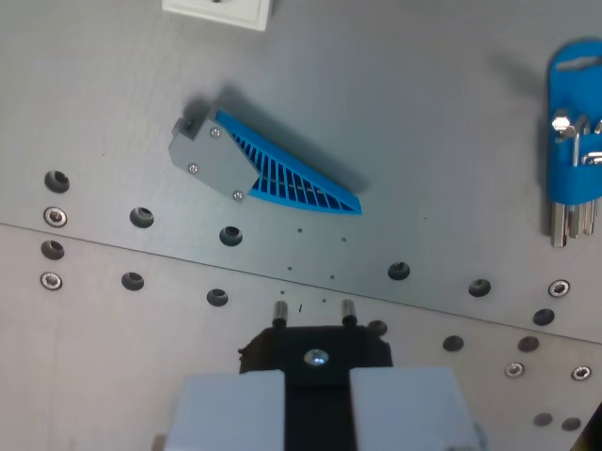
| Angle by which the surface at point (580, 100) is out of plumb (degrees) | 61 deg |
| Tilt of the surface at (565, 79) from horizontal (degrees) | 31 deg |
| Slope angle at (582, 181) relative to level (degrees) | 11 deg |
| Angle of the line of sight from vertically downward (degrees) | 26 deg |
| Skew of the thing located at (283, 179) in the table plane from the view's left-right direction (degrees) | 34 deg |
